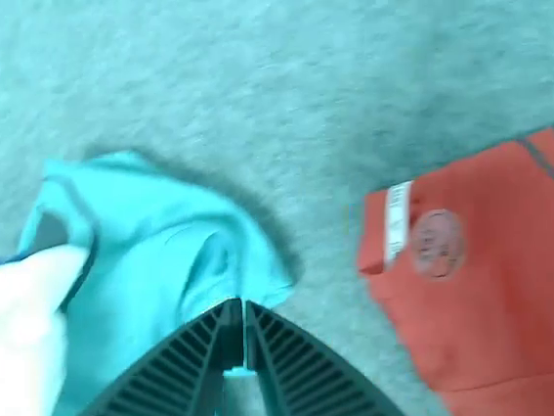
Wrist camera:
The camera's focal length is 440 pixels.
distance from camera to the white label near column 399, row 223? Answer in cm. 23.9 cm.
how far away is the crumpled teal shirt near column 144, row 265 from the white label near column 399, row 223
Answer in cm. 14.0 cm
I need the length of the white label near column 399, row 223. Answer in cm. Probably 4.3 cm.
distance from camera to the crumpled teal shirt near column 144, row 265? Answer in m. The depth is 0.239 m.
